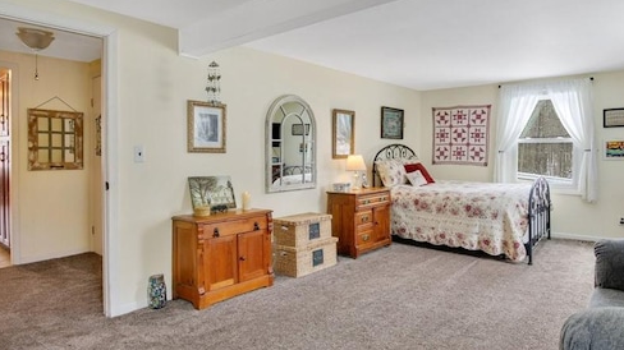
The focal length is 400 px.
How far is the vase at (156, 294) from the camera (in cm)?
318.2
